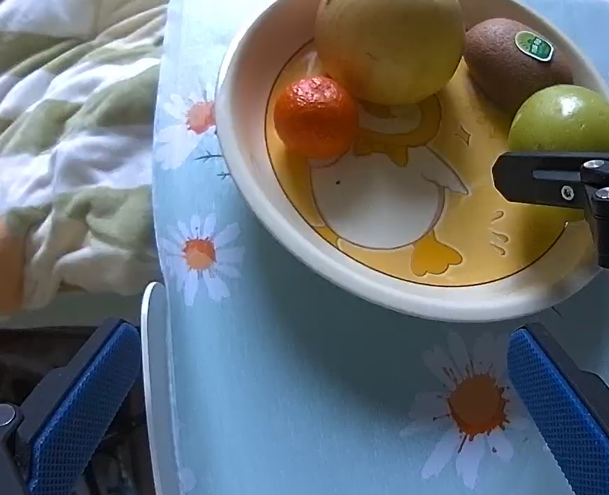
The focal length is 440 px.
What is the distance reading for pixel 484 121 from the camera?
7.99 inches

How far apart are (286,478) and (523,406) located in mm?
100

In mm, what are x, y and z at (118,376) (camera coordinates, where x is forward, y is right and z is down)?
(99, -46, 33)

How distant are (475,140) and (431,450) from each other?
0.471 ft

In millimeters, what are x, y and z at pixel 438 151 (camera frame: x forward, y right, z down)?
(195, 63, -44)

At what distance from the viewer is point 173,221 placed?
0.184 meters

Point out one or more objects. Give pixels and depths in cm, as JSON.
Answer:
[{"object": "plate", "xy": [244, 183], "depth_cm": 15.3}, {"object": "kiwi", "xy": [517, 55], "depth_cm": 17.8}, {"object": "tangerine", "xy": [316, 116], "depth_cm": 16.5}, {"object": "pear", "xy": [390, 30], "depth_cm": 15.9}, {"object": "apple", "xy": [568, 119], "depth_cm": 13.9}]

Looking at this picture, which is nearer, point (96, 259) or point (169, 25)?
point (169, 25)

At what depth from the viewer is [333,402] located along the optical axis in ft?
0.528

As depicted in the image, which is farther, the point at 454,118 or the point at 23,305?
the point at 23,305

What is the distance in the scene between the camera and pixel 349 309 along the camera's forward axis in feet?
0.573

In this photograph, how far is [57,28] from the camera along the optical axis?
461 millimetres

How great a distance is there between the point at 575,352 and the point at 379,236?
106 mm

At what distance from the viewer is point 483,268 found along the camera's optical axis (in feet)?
0.571

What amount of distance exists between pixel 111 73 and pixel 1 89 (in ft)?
0.545

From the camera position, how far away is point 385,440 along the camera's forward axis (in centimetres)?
15.5

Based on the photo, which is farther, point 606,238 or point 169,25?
point 169,25

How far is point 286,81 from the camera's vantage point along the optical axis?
0.205 m
